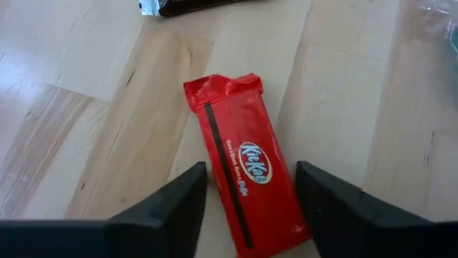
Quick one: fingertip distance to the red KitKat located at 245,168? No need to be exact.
approx 1 cm

